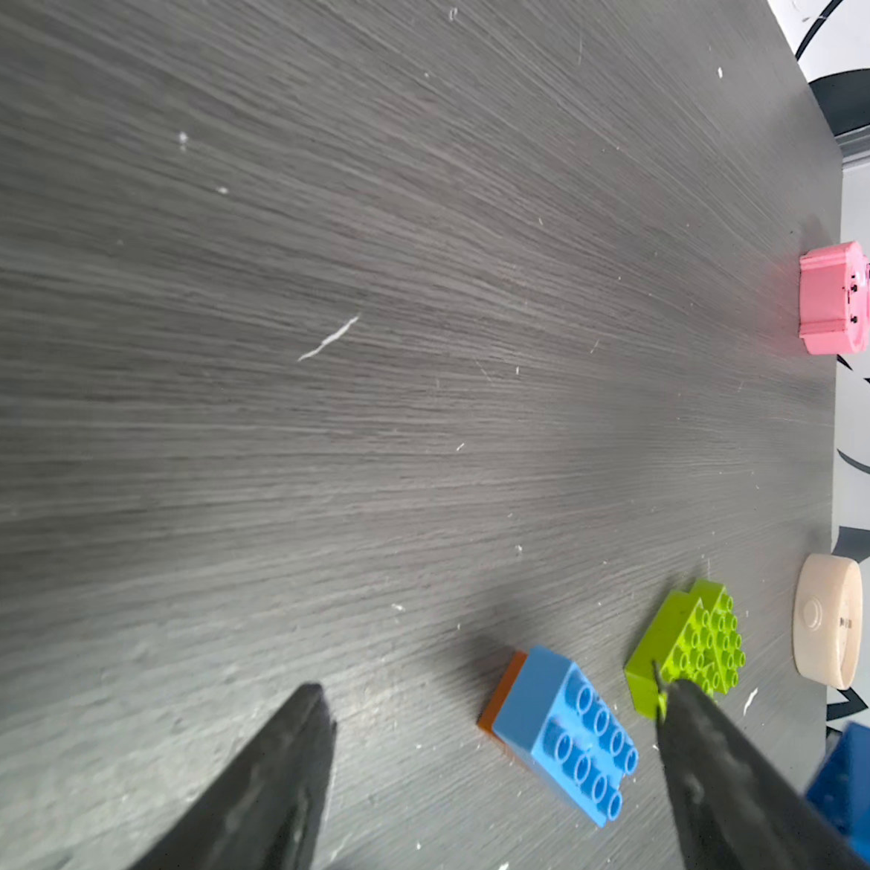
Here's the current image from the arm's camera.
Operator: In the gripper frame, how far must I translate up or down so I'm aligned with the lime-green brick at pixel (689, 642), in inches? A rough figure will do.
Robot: 5 in down.
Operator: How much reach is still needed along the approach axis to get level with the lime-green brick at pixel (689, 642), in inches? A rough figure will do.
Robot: Approximately 5 in.
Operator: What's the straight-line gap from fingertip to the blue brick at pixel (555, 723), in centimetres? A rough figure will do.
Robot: Approximately 8 cm.
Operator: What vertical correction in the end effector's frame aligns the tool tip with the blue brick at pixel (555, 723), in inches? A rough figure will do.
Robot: 3 in down.
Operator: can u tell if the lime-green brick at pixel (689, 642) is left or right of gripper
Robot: Right.
